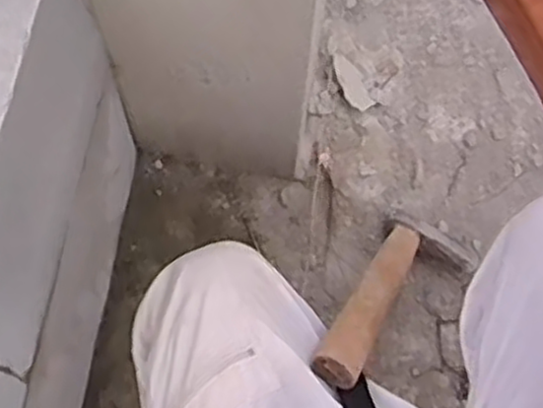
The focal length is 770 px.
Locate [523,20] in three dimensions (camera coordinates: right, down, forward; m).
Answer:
(0.127, -0.093, 0.385)

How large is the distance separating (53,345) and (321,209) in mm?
385

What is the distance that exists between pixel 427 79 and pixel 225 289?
1.716 ft

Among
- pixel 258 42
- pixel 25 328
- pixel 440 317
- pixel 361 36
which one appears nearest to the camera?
pixel 25 328

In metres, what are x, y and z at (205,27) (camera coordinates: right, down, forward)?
(-0.060, -0.160, 0.687)

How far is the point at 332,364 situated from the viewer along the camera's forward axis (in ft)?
2.165

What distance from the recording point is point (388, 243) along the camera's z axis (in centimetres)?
87.4

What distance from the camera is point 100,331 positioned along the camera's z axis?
88.1 cm

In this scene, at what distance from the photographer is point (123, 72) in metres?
0.796

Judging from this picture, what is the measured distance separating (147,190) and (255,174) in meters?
0.140

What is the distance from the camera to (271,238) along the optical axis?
0.957 metres

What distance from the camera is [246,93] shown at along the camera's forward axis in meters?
0.776

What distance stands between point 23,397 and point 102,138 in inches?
10.73

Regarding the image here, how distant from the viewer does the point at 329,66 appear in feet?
3.348

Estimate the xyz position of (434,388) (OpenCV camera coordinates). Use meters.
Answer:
(0.189, 0.215, 0.895)

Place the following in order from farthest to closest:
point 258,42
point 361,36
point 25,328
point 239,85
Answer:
point 361,36 → point 239,85 → point 258,42 → point 25,328

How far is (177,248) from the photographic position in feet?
3.144

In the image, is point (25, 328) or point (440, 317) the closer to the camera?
point (25, 328)

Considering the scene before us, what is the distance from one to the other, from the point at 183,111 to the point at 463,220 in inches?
14.89

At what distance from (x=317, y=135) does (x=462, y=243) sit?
229mm

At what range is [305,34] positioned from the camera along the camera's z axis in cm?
65.4

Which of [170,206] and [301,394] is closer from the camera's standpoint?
[301,394]

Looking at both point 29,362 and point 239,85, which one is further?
point 239,85
